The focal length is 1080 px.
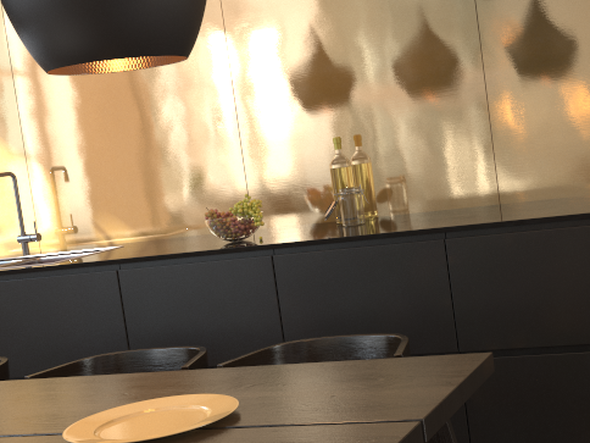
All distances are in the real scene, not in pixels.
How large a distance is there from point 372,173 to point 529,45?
810 millimetres

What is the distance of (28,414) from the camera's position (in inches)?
101

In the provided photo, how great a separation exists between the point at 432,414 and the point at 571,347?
1497 millimetres

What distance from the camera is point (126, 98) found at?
4.76m

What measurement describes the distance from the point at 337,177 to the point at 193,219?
77 cm

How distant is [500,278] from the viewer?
344 cm

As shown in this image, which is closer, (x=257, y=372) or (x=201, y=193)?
(x=257, y=372)

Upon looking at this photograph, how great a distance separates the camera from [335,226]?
4.15m

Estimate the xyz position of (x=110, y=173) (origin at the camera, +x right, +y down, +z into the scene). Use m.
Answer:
(-0.80, -0.21, 4.84)

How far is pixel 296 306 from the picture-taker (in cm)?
375

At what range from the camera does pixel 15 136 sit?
197 inches

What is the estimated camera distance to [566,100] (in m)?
3.98

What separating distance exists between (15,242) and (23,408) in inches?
100

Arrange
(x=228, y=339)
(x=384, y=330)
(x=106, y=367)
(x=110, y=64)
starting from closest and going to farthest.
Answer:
1. (x=110, y=64)
2. (x=106, y=367)
3. (x=384, y=330)
4. (x=228, y=339)

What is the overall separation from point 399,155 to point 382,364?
6.12ft

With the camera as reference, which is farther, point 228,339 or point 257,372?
point 228,339

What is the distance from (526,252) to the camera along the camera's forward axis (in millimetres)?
3398

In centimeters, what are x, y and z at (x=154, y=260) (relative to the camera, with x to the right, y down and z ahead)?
(-51, 14, 399)

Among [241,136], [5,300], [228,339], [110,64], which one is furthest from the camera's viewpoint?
[241,136]

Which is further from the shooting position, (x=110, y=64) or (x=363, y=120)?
(x=363, y=120)

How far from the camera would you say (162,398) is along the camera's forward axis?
8.00 ft

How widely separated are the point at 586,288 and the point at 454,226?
0.47 meters

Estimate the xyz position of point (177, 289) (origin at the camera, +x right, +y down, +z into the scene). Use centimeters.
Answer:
(-42, 25, 394)
